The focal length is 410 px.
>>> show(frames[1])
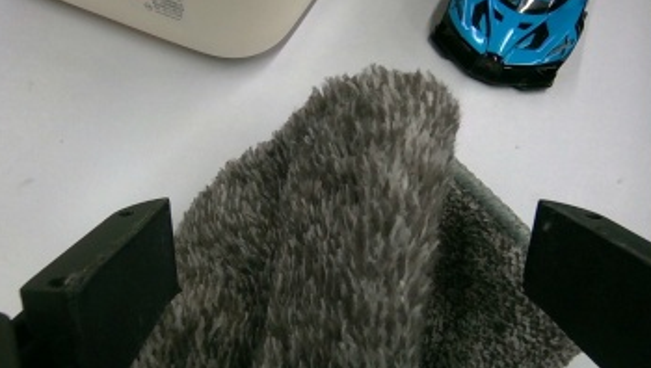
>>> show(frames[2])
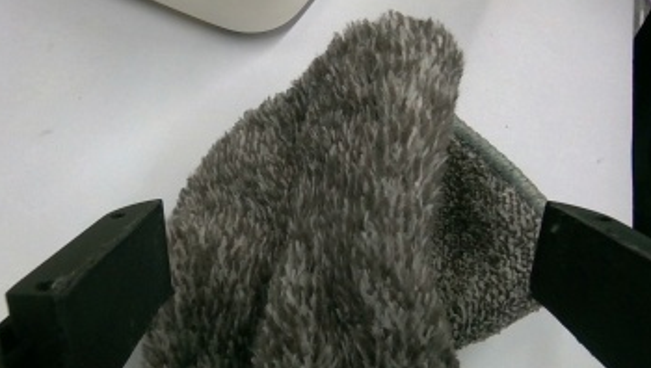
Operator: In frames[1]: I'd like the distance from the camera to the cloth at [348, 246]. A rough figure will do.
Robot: 3 in
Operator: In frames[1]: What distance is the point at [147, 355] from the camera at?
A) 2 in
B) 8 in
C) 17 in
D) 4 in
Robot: D) 4 in
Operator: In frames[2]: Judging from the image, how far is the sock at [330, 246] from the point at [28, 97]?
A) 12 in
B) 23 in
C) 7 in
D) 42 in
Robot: C) 7 in
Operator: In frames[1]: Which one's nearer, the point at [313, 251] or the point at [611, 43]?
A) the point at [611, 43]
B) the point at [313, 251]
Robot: B) the point at [313, 251]
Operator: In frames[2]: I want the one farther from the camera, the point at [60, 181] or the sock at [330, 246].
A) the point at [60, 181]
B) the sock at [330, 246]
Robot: A) the point at [60, 181]
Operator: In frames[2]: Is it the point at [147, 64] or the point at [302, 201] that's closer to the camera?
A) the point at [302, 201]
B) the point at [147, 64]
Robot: A) the point at [302, 201]
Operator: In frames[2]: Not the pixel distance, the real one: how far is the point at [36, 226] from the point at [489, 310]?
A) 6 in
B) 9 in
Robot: A) 6 in
